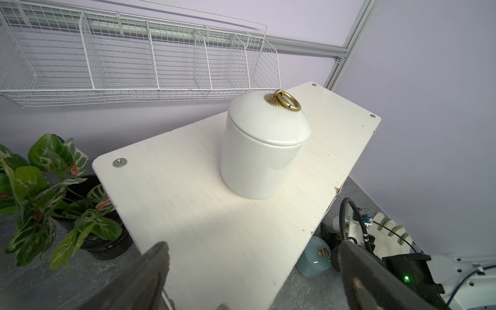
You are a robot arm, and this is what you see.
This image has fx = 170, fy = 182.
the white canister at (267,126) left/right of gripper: Right
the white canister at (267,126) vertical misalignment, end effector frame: 4.5 centimetres up
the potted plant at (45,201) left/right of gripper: Left
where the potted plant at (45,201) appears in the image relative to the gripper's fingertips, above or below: Above
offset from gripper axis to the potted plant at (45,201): 26.6 centimetres left, 6.7 centimetres down
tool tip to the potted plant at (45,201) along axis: 11.3 centimetres
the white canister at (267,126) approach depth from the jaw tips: 6.3 centimetres
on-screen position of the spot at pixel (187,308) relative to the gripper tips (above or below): Below
